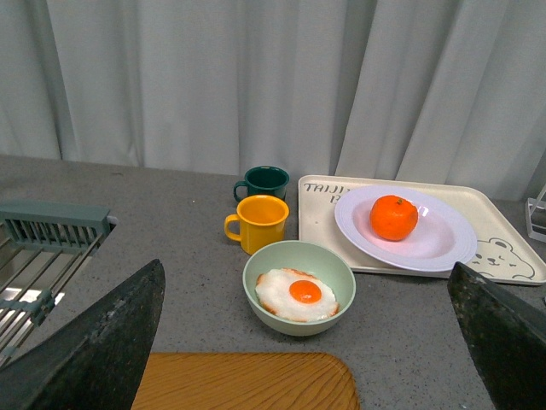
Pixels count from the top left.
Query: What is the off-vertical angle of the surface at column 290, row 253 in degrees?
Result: 25 degrees.
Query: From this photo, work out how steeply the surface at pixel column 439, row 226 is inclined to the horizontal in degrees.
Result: 25 degrees.
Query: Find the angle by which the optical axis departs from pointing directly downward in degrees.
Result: 58 degrees.
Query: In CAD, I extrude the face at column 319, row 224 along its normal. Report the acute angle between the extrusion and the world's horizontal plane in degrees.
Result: 90 degrees.
